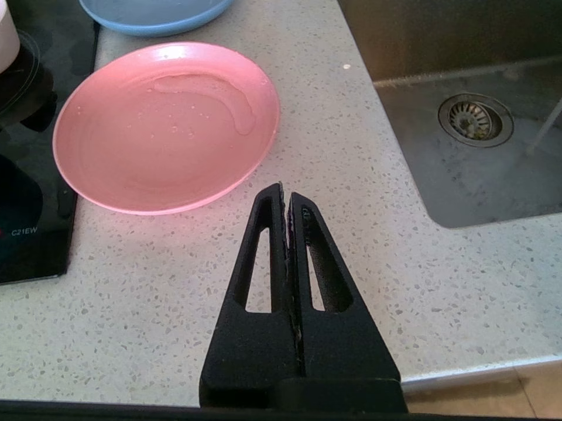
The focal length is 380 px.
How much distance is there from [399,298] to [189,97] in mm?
269

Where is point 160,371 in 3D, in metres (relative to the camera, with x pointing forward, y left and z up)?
(0.250, 0.083, -0.110)

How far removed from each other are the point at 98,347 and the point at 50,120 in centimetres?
24.2

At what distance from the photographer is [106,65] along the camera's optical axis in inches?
14.70

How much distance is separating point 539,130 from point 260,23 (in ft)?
1.619

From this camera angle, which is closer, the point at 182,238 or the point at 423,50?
the point at 182,238

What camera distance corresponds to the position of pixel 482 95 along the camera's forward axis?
65.7 centimetres

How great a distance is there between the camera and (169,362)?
0.253 m

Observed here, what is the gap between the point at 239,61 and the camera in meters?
0.370

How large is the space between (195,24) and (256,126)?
0.170m

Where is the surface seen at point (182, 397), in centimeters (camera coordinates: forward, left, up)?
(24.2, 6.5, -12.3)

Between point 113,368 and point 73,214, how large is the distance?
0.442 ft

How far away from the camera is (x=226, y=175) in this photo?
0.317 meters

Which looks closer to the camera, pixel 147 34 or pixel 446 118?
pixel 147 34

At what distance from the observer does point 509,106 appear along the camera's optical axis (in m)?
0.653

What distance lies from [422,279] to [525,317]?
6.8 centimetres

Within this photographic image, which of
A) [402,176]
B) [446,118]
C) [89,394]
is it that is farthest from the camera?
[446,118]

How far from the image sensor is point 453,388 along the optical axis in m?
0.266

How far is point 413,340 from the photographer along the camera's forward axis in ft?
0.857

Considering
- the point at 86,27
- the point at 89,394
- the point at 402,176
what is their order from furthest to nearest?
the point at 86,27
the point at 402,176
the point at 89,394

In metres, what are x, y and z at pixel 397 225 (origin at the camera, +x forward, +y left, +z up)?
(0.302, -0.088, -0.012)

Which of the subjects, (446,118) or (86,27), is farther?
(446,118)

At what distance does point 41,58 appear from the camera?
417 mm
